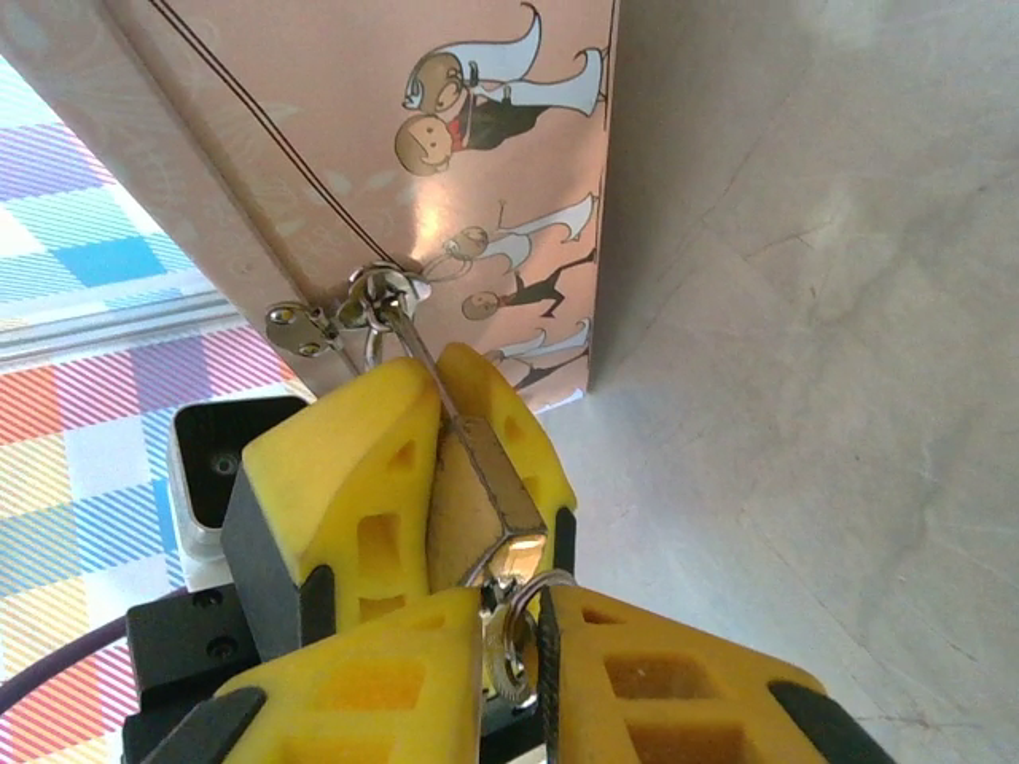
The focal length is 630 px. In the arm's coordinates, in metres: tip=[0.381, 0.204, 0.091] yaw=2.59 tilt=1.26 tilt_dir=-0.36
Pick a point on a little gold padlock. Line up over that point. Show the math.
Little gold padlock: pixel (478, 506)
Going straight down, the gripper lands at: (922, 493)
Gap right in the image ≈ -0.016 m
Gap up in the image ≈ 0.008 m (as if seen from straight overhead; perspective puts the point's pixel below the landing spot)
Image right, in the arm's axes = (cos(yaw), sin(yaw)) = (cos(2.59), sin(2.59)) = (-0.852, 0.524)
Image up, in the arm's axes = (-sin(yaw), cos(yaw)) = (-0.524, -0.852)
Move = gap right · image right + gap up · image up = -0.016 · (-0.852, 0.524) + 0.008 · (-0.524, -0.852) = (0.009, -0.015) m
Goal = tip + move = (0.381, 0.204) + (0.009, -0.015) = (0.390, 0.189) m
Length of the move = √(0.009² + (-0.015)²) = 0.017 m
Lined up before the move (within 0.02 m)? 0.017 < 0.02, so yes
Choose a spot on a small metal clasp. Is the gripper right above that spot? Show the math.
Small metal clasp: pixel (320, 322)
Going straight down, the gripper lands at: (922, 493)
Gap right in the image ≈ -0.069 m
Gap up in the image ≈ 0.016 m
Image right, in the arm's axes = (cos(yaw), sin(yaw)) = (cos(2.59), sin(2.59)) = (-0.852, 0.524)
Image up, in the arm's axes = (-sin(yaw), cos(yaw)) = (-0.524, -0.852)
Move = gap right · image right + gap up · image up = -0.069 · (-0.852, 0.524) + 0.016 · (-0.524, -0.852) = (0.050, -0.050) m
Goal = tip + move = (0.381, 0.204) + (0.050, -0.050) = (0.431, 0.154) m
Length of the move = √(0.050² + (-0.050)²) = 0.071 m
Lined up (within 0.02 m)? 0.071 ≥ 0.02, so no
